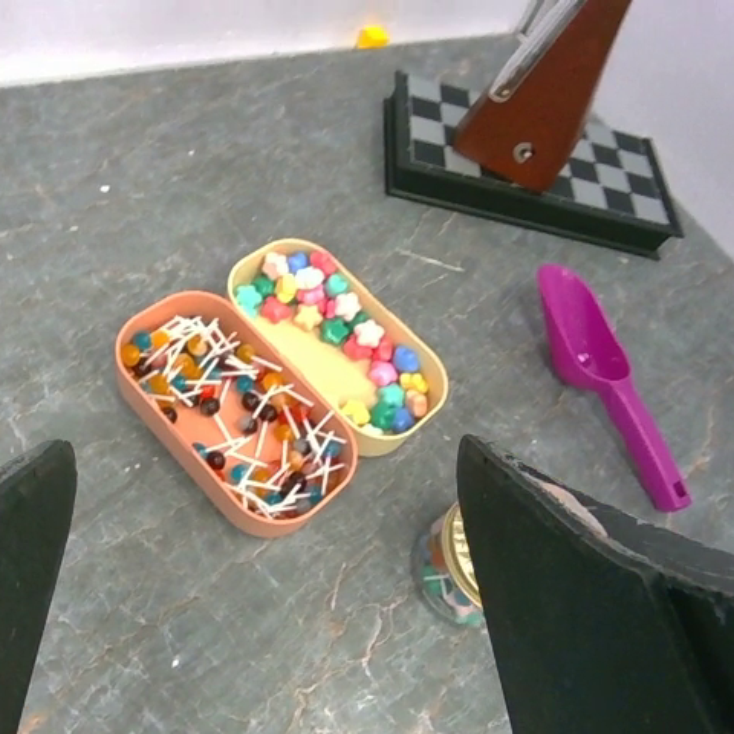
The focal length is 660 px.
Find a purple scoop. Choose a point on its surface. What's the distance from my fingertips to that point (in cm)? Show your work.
Where the fingertips would meet: at (263, 452), depth: about 14.9 cm
Purple scoop: at (592, 366), depth: about 58.1 cm
Ahead = object depth - fingertip depth = 58.1 - 14.9 = 43.2 cm
Right of the fingertips: about 28.4 cm
Down from the fingertips: about -2.1 cm
Distance = sqrt(ahead^2 + right^2 + down^2) = sqrt(43.2^2 + 28.4^2 + (-2.1)^2) = 51.7 cm
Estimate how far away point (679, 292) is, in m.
0.69
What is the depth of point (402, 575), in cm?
46.6
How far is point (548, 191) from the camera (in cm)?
66.7
